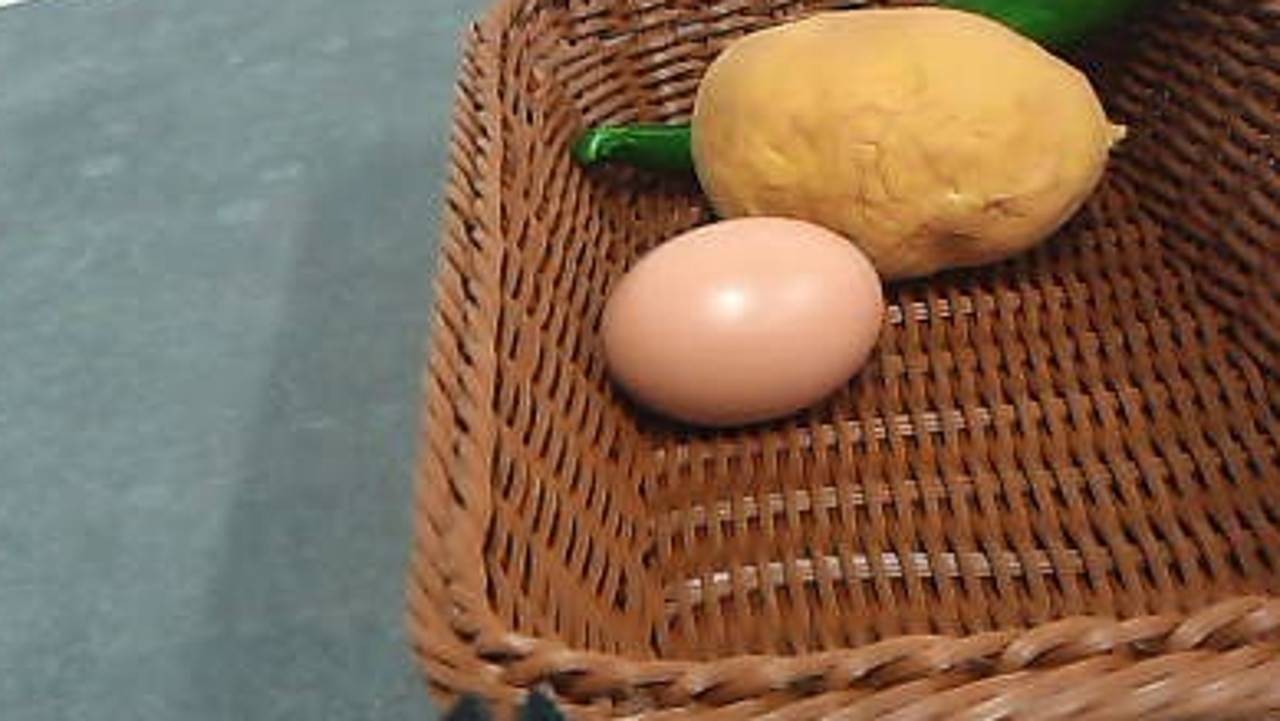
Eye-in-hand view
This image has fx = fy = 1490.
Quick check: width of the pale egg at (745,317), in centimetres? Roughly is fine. About 6 centimetres, judging by the image.
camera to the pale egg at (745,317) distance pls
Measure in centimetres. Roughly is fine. That's 30 centimetres.
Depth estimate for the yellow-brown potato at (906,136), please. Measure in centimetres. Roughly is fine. About 32 centimetres from the camera.
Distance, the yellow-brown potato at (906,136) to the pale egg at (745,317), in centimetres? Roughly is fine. About 6 centimetres, straight-line.
